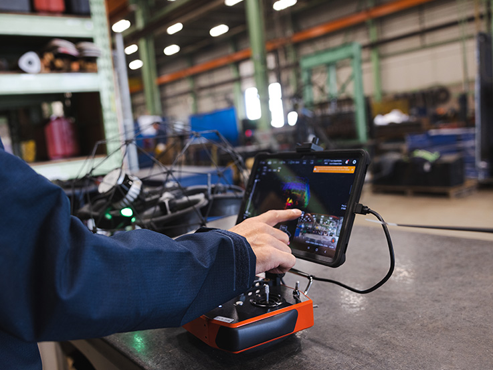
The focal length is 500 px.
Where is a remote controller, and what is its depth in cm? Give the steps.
Pixel: (255, 317)
Opposite edges: (194, 334), (310, 300)
Size in the image = √((310 − 194)² + (334 − 300)²) = 121 px
Actual size ≈ 16.2 cm
Distance = focal length × actual size ÷ size in the image = 500 × 16.2 ÷ 121 = 66.9 cm
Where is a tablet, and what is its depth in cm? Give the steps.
Pixel: (309, 195)
Opposite edges: (254, 162), (352, 225)
Size in the image = √((352 − 254)² + (225 − 162)²) = 117 px
Actual size ≈ 17.3 cm
Distance = focal length × actual size ÷ size in the image = 500 × 17.3 ÷ 117 = 73.9 cm
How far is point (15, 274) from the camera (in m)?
0.503
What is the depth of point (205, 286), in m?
0.588
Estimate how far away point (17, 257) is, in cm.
50.5
